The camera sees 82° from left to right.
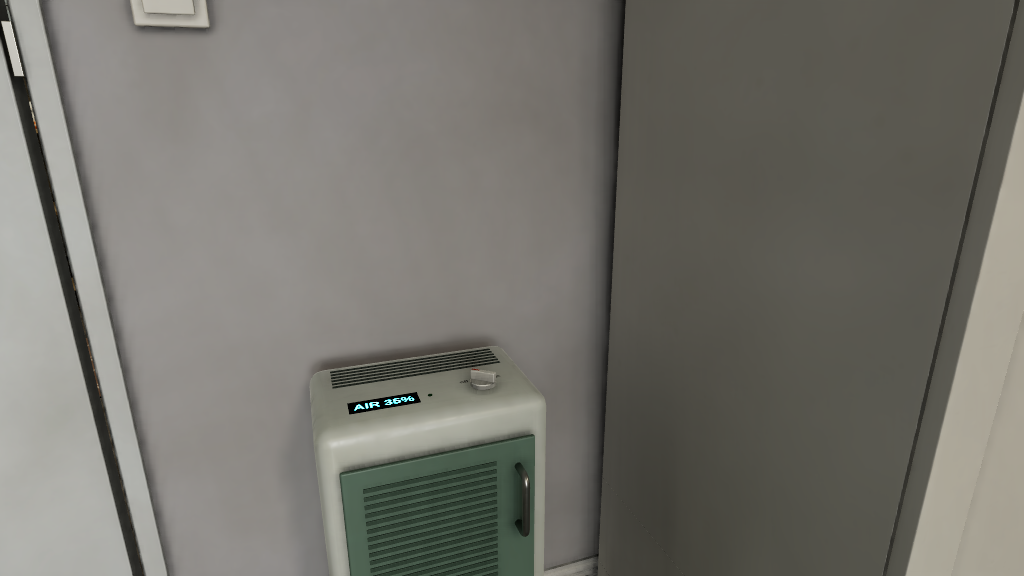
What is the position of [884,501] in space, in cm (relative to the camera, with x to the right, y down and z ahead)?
(36.3, 20.8, 57.2)

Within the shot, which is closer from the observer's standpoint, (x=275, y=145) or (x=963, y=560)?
(x=963, y=560)

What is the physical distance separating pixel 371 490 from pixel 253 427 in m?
0.311

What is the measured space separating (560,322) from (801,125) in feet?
1.770

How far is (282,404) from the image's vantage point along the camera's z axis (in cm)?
92.2

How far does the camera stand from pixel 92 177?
0.753m

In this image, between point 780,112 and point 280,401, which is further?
point 280,401

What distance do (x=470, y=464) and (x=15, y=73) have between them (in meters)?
0.713

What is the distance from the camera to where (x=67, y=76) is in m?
0.716

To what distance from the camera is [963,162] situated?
47.2cm

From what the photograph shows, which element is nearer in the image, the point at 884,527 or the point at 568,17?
the point at 884,527

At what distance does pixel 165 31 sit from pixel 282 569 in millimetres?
847

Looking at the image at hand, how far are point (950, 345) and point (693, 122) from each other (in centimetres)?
41.3

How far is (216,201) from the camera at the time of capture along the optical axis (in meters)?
0.810

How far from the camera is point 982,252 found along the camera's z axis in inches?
18.38

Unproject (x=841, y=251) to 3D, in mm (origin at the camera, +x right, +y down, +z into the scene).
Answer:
(330, -37, 588)

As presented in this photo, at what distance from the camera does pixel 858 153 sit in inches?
21.99

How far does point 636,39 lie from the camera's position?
88.9 cm

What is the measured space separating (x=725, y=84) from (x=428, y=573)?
0.731 meters

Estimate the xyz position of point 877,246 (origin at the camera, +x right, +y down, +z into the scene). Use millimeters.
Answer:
(342, -39, 550)

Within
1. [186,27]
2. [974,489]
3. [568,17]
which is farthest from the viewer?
[568,17]

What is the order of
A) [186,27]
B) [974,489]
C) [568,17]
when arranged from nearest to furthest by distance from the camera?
[974,489] < [186,27] < [568,17]

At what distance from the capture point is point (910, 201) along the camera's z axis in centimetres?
51.6
